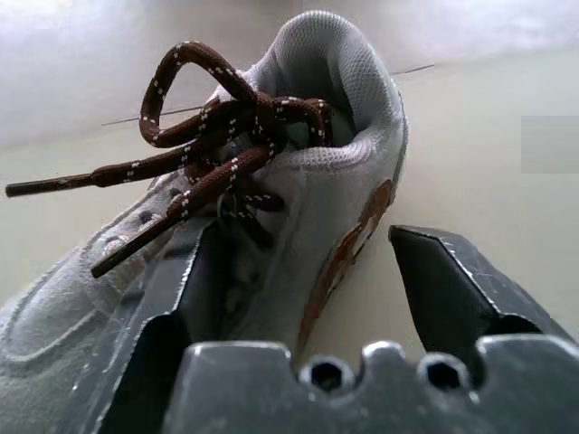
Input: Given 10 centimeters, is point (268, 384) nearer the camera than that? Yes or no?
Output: Yes.
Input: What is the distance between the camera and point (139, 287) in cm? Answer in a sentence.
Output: From the viewpoint of this photo, point (139, 287) is 6.6 centimeters away.
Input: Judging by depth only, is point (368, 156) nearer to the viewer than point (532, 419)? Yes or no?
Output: No.
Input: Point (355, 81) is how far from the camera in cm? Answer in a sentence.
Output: Measured from the camera, point (355, 81) is 9.5 centimeters away.
